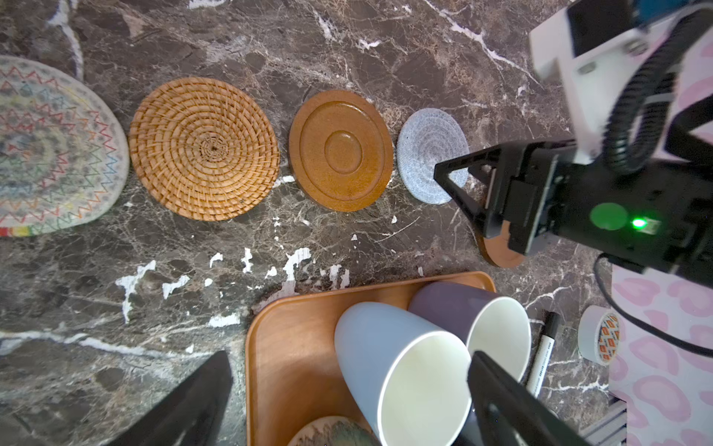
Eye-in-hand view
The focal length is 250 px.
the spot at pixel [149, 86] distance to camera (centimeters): 19
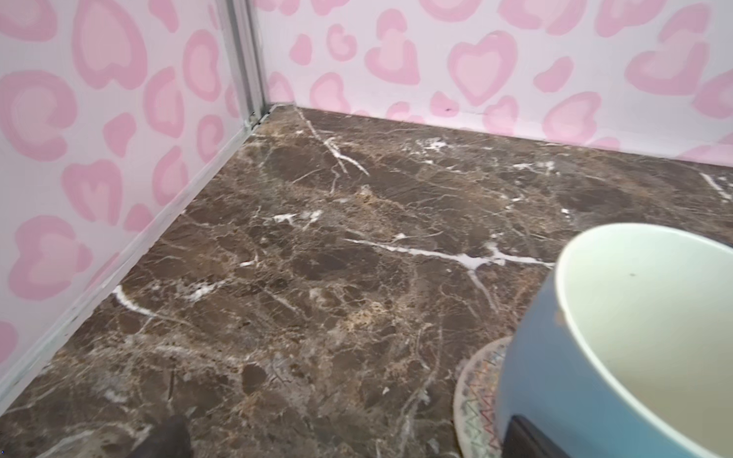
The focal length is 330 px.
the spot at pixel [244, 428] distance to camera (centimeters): 18
